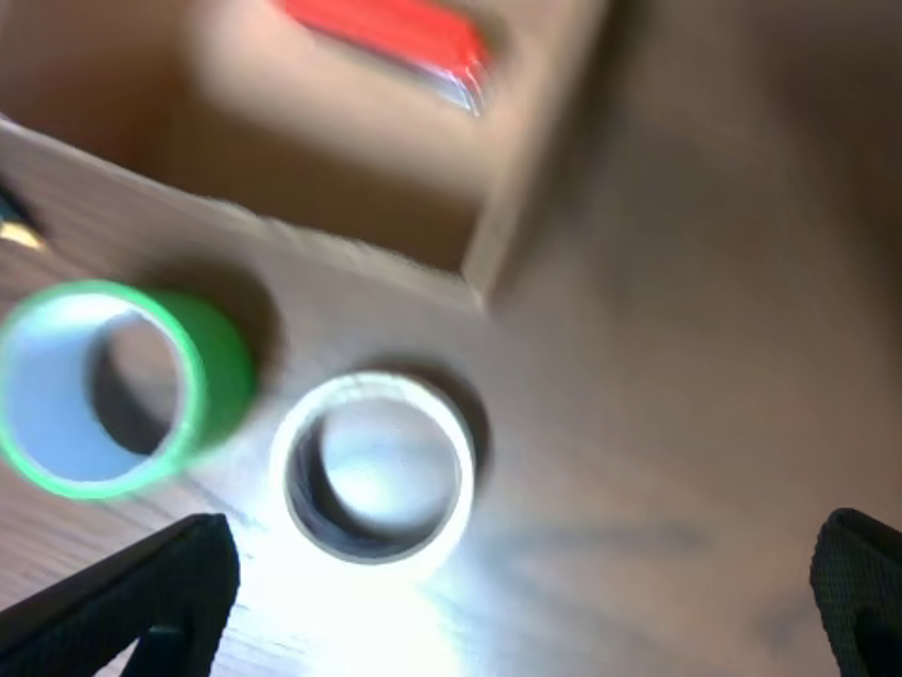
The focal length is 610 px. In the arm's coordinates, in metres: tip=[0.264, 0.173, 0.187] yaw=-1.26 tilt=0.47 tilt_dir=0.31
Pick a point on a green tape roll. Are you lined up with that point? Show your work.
Green tape roll: at (51, 440)
Where the gripper would land: (522, 426)
Gap right in the image ≈ -0.204 m
Gap up in the image ≈ -0.004 m
Image right, in the arm's axes = (cos(yaw), sin(yaw)) = (cos(-1.26), sin(-1.26)) = (0.306, -0.952)
Image up, in the arm's axes = (-sin(yaw), cos(yaw)) = (0.952, 0.306)
Move = gap right × image right + gap up × image up = -0.204 × (0.306, -0.952) + (-0.004) × (0.952, 0.306) = (-0.066, 0.193) m
Target = tip + move = (0.264, 0.173) + (-0.066, 0.193) = (0.198, 0.366) m
Distance to move = √((-0.066)² + 0.193²) = 0.204 m
Lined up (within 0.02 m)? 0.204 ≥ 0.02, so no
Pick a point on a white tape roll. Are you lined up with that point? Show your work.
White tape roll: at (357, 553)
Where the gripper would land: (522, 426)
Gap right in the image ≈ -0.078 m
Gap up in the image ≈ -0.060 m
Image right, in the arm's axes = (cos(yaw), sin(yaw)) = (cos(-1.26), sin(-1.26)) = (0.306, -0.952)
Image up, in the arm's axes = (-sin(yaw), cos(yaw)) = (0.952, 0.306)
Move = gap right × image right + gap up × image up = -0.078 × (0.306, -0.952) + (-0.060) × (0.952, 0.306) = (-0.081, 0.056) m
Target = tip + move = (0.264, 0.173) + (-0.081, 0.056) = (0.183, 0.229) m
Distance to move = √((-0.081)² + 0.056²) = 0.098 m
Lined up (within 0.02 m)? 0.098 ≥ 0.02, so no
